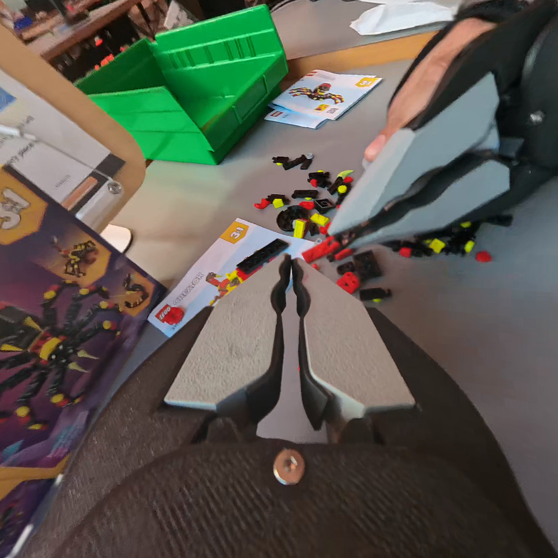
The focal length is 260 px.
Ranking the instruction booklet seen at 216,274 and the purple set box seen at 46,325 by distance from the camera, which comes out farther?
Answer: The instruction booklet
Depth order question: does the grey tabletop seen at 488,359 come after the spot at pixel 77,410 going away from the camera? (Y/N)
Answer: N
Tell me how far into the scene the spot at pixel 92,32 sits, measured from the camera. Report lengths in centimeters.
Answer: 143.0cm
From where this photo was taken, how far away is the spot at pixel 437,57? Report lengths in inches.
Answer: 5.7in
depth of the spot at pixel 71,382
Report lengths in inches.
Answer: 7.7in
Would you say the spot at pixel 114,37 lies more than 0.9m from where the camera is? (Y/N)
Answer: Y
